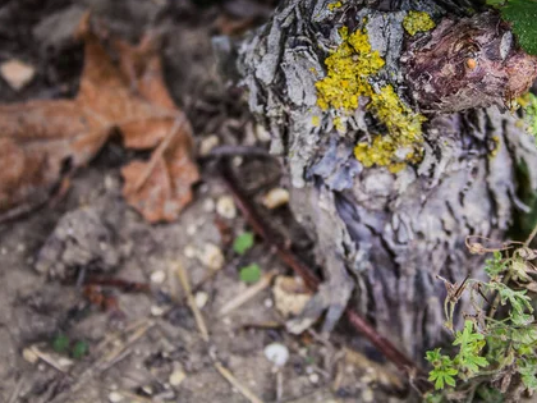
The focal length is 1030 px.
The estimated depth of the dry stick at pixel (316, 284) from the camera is 466mm.
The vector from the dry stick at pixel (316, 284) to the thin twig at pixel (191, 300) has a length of 58mm.
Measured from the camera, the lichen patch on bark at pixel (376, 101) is 399mm away.
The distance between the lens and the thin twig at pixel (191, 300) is 469mm.
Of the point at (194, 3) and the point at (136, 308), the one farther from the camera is the point at (194, 3).
